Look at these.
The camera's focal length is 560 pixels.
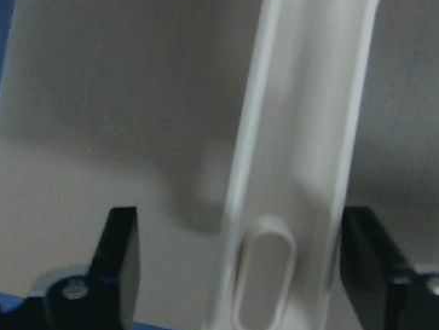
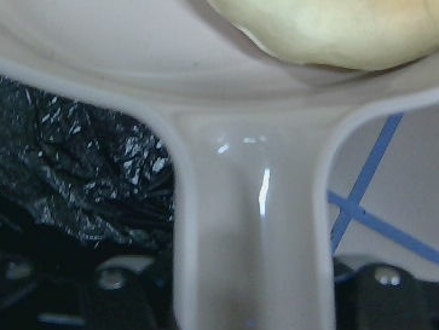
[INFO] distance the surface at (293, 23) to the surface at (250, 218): 6.2 cm
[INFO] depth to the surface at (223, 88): 16.4 cm
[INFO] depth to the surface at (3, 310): 9.6 cm
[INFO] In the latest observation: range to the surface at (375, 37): 15.2 cm
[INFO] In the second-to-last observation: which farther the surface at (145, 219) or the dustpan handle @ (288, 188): the surface at (145, 219)
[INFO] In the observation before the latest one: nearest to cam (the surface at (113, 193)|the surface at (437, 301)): the surface at (437, 301)
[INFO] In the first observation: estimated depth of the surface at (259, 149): 16.9 cm
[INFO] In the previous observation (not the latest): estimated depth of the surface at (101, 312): 10.1 cm
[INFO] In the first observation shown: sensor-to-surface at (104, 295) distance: 10.6 cm
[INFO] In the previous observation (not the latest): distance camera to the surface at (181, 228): 22.1 cm
